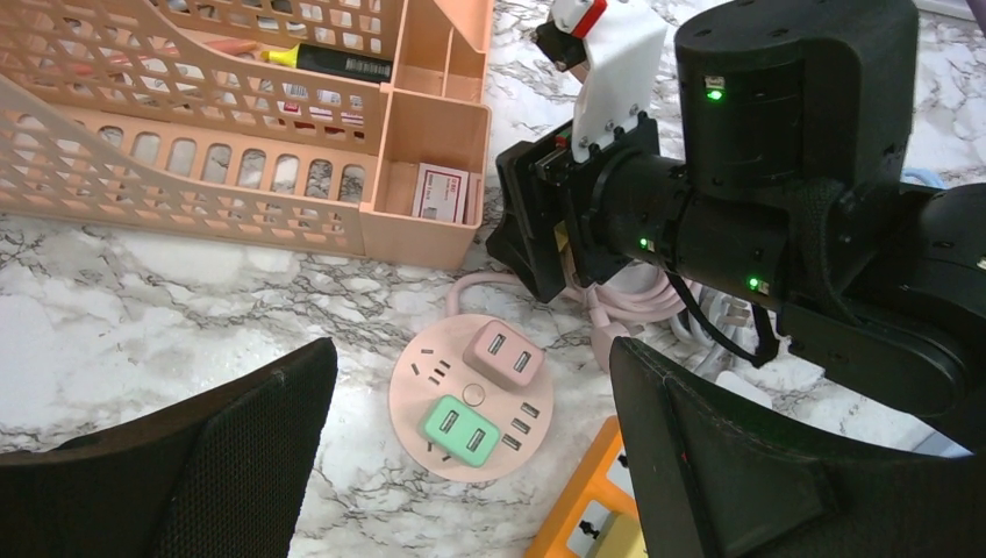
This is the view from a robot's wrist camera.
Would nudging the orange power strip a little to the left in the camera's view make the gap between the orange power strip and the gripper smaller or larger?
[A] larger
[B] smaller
B
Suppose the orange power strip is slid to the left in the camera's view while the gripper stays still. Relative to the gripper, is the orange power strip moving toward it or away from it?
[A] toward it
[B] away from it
A
